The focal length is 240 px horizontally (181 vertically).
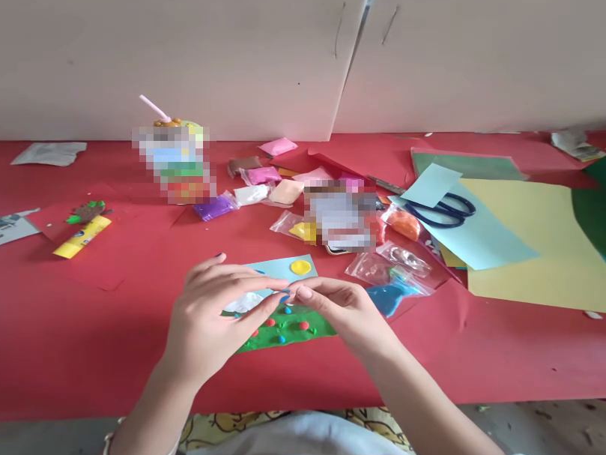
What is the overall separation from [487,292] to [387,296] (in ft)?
0.52

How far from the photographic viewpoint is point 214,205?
41.1 centimetres

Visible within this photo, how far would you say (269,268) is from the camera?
365 mm

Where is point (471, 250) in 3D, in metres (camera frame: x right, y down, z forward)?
(0.259, 0.047, 0.399)

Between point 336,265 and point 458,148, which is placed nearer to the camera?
point 336,265

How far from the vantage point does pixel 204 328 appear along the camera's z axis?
171 millimetres

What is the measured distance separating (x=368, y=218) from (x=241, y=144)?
347mm

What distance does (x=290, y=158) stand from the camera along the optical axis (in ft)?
1.70

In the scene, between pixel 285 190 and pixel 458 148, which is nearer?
pixel 285 190

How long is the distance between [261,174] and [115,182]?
0.30m

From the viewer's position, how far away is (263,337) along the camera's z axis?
1.009ft

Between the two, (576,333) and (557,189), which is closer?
(576,333)

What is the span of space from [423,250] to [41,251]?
2.029 ft

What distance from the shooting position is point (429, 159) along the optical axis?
0.53 m

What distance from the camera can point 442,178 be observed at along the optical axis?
0.49 metres

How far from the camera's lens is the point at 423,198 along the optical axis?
17.84 inches

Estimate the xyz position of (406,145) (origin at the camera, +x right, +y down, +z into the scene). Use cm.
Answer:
(22.7, -24.0, 56.0)

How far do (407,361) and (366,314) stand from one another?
0.201 feet

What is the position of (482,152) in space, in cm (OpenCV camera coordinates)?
(38.4, -21.3, 55.8)

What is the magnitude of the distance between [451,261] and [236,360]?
35.3 cm

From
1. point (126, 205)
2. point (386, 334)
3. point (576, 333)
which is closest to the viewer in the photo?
point (386, 334)

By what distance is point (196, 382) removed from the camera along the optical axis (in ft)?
0.59

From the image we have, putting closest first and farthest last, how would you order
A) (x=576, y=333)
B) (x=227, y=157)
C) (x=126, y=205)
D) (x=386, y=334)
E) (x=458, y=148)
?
(x=386, y=334), (x=576, y=333), (x=126, y=205), (x=227, y=157), (x=458, y=148)
